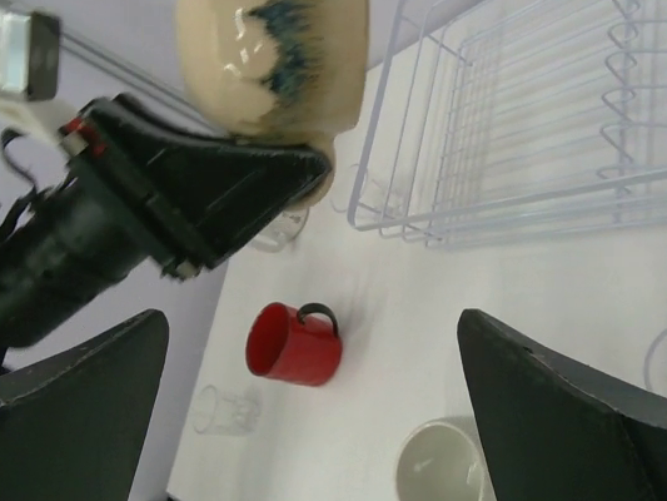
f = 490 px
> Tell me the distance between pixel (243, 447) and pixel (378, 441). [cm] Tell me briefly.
The segment joining pixel (243, 447) and pixel (378, 441) has a length of 26.5 cm.
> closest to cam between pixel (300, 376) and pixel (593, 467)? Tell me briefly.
Comparing how far pixel (300, 376) and pixel (593, 467) are from the camera, the nearer is pixel (593, 467).
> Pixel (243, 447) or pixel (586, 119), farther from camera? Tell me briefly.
As for pixel (243, 447) and pixel (586, 119), the farther away is pixel (243, 447).
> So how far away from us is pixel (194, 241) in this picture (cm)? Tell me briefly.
Along the camera's viewing axis, pixel (194, 241) is 25.6 cm out.
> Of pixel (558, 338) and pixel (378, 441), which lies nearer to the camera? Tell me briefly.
Of pixel (558, 338) and pixel (378, 441), nearest the camera position is pixel (558, 338).
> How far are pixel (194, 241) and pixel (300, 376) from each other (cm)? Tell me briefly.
Pixel (194, 241) and pixel (300, 376) sit about 35.2 cm from each other.
